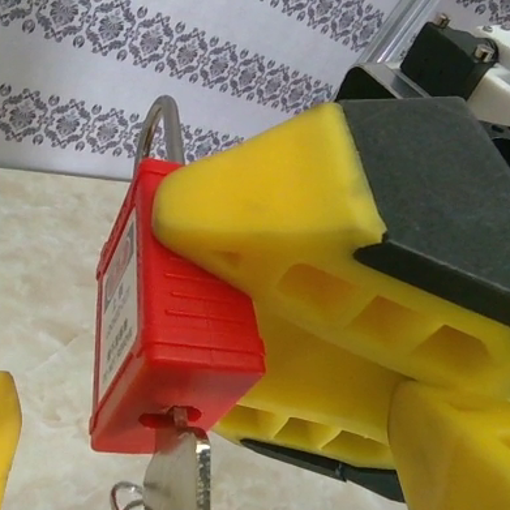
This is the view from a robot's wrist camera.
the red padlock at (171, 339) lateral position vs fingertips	Left by 0.005 meters.
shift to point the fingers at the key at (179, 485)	Left by 0.004 meters, then down by 0.004 meters.
